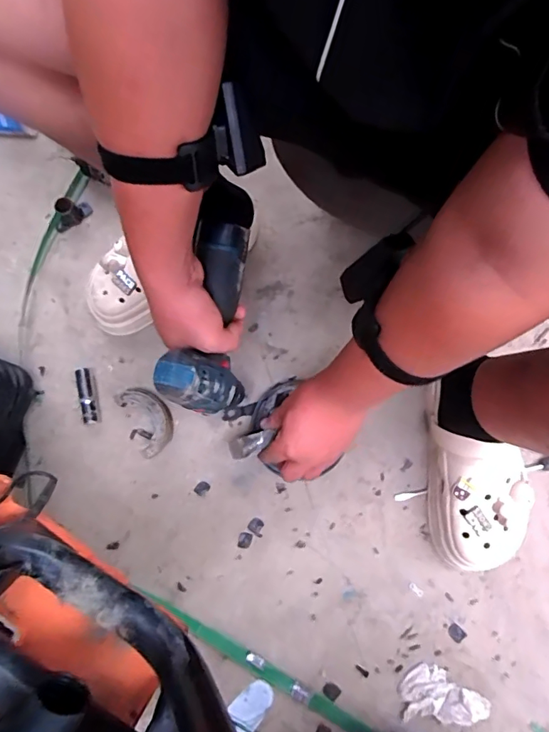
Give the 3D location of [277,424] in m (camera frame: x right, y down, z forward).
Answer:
(0.003, 0.067, 0.549)

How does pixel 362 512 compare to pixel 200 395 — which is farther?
pixel 362 512

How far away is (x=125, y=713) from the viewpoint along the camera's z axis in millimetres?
403

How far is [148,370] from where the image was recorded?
0.702 metres

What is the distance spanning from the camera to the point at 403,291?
1.106 feet

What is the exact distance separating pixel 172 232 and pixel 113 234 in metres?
0.437

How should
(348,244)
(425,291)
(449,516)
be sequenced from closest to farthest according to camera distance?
1. (425,291)
2. (449,516)
3. (348,244)

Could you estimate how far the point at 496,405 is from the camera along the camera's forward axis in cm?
45.6

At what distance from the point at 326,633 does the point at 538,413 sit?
409 millimetres

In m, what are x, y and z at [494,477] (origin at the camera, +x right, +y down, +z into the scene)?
(0.262, 0.134, 0.570)

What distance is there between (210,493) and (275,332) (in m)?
0.243

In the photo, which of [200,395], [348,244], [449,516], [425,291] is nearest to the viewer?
[425,291]

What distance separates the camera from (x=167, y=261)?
15.53 inches

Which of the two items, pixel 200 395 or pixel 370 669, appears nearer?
pixel 200 395

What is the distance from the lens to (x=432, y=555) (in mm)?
623

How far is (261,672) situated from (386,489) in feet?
0.913

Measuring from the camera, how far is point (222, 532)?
64.0 centimetres

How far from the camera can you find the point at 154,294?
419 millimetres

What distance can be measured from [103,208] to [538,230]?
2.283 feet

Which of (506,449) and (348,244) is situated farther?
(348,244)

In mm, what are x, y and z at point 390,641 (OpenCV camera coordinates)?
(147, 348, 603)

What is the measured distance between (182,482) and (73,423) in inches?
6.89

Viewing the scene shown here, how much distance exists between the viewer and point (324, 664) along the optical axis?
23.70 inches
